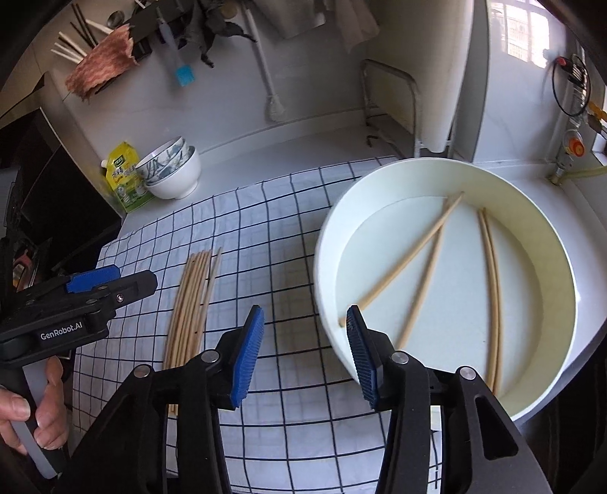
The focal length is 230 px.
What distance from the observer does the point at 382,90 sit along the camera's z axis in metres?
0.327

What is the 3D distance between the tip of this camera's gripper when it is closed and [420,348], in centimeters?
12.8

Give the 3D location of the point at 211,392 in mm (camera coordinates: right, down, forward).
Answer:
(-29, 42, 61)

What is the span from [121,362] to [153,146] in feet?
1.553

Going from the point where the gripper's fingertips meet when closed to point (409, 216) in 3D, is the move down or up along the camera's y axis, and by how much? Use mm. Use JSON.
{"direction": "up", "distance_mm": 90}

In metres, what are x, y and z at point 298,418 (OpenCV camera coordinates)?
(-0.006, 0.159, 0.194)

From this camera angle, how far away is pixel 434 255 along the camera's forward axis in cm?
22.7

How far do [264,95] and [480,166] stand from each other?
431mm

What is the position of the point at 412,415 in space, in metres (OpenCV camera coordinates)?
(0.029, 0.042, 0.047)

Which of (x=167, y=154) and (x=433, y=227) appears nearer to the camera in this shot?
(x=433, y=227)

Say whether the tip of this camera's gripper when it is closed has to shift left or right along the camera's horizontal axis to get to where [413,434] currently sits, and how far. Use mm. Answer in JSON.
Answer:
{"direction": "right", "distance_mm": 26}

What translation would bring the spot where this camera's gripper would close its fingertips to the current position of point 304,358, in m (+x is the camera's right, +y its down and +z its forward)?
(-0.002, 0.068, 0.100)

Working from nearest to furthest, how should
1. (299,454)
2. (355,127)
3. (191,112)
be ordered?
1. (299,454)
2. (191,112)
3. (355,127)

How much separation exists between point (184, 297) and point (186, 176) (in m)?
0.249

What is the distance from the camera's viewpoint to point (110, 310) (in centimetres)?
10.5

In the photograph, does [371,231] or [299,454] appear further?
[371,231]

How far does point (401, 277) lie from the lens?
8.94 inches

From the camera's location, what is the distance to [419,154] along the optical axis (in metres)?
0.303

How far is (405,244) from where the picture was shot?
248mm

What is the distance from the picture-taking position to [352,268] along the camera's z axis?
24.7 cm

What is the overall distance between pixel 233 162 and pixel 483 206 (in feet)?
1.625

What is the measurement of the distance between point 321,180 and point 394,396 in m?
0.322

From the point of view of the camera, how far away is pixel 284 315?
26.1 centimetres

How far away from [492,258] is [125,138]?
734 millimetres

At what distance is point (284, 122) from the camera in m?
0.454

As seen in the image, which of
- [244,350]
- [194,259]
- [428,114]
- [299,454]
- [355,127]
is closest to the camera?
[244,350]

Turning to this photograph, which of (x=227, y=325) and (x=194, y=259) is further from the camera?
(x=194, y=259)
